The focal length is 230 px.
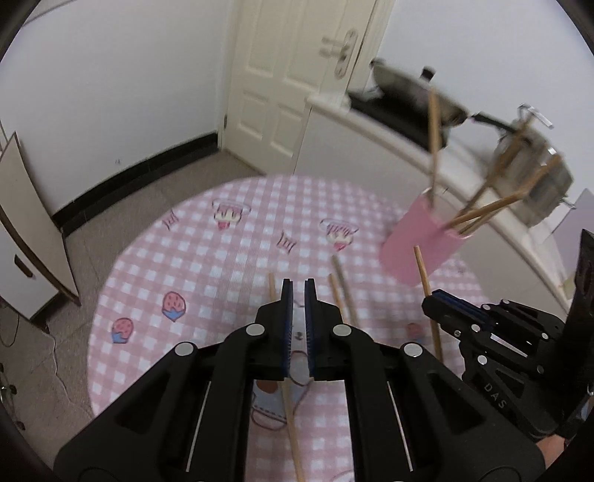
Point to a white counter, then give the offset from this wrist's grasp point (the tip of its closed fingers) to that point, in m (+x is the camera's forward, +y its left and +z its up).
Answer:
[371,148], offset (0.346, -0.163, 0.216)

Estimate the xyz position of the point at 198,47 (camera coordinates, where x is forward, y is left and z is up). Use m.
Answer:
(0.951, 0.600, 1.084)

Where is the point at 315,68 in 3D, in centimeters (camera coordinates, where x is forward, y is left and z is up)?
(89.0, -7.7, 76.0)

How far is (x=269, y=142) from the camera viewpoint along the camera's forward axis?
132.5cm

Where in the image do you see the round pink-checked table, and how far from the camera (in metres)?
(223,259), 0.246 metres

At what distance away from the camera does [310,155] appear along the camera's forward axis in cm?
59.1

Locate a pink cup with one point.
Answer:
[419,241]

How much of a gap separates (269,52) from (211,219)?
1.16 meters

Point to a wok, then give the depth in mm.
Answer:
[412, 92], 438 mm

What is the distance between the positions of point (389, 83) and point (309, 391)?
644mm

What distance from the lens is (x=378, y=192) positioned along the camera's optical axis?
0.52m

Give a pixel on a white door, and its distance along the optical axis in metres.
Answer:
[289,74], 0.987 metres

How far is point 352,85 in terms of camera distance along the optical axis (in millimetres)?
836

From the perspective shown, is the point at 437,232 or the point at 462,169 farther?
the point at 462,169

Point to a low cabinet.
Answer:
(22, 237)

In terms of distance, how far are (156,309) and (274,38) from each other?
129.5cm

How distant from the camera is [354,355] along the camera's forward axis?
65 millimetres

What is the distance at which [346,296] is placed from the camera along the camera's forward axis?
0.818 ft

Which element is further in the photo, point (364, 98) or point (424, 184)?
point (364, 98)

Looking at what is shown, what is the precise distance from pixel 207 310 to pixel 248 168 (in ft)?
4.70

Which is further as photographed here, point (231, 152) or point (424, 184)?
point (231, 152)

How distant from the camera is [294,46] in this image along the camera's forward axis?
0.87 meters

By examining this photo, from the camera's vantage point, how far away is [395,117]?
45.6cm
